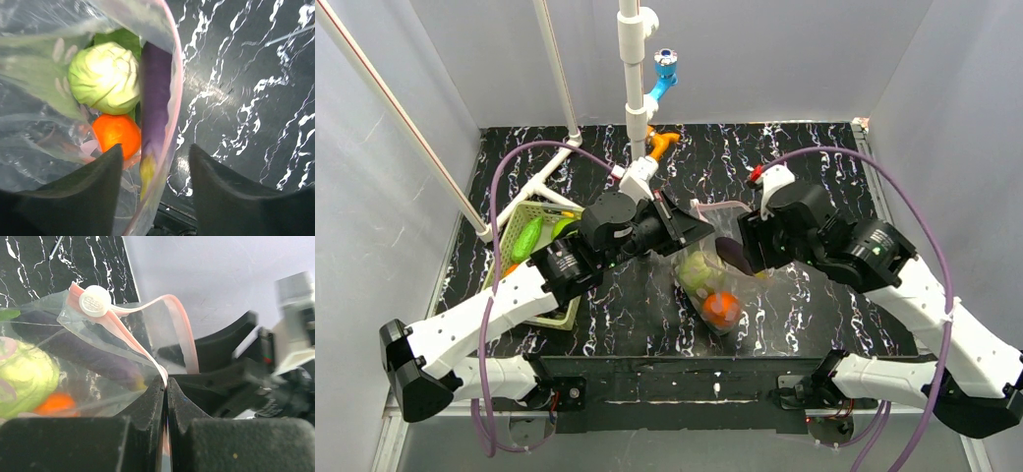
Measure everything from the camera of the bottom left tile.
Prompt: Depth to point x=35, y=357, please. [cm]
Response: ~25.1 centimetres

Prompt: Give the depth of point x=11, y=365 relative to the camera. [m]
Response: ~0.244 metres

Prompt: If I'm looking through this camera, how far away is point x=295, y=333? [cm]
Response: ~14.3 centimetres

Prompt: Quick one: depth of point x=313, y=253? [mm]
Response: ~477 millimetres

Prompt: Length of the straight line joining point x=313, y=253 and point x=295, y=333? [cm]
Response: ~48.3 centimetres

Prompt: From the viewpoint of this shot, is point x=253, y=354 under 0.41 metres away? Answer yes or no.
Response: yes

